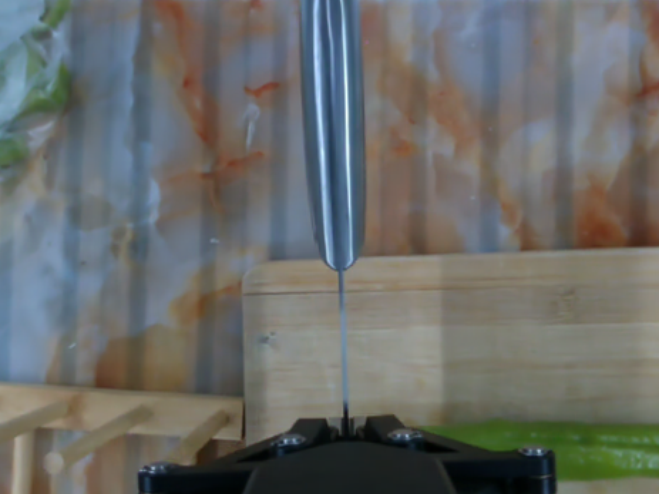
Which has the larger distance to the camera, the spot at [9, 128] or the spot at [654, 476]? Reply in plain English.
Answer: Of the spot at [9, 128] and the spot at [654, 476], the one sitting further away is the spot at [9, 128].
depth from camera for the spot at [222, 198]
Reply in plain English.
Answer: Along the camera's viewing axis, the spot at [222, 198] is 375 mm out.
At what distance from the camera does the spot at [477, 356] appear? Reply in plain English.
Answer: The camera sees the spot at [477, 356] at a depth of 339 mm.
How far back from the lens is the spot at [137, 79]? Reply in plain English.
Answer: The distance from the camera to the spot at [137, 79] is 384 mm.
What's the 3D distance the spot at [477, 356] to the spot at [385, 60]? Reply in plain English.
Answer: The spot at [385, 60] lies at a distance from the spot at [477, 356] of about 175 mm.
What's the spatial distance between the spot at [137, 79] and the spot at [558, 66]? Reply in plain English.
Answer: The distance separating the spot at [137, 79] and the spot at [558, 66] is roughly 242 mm.
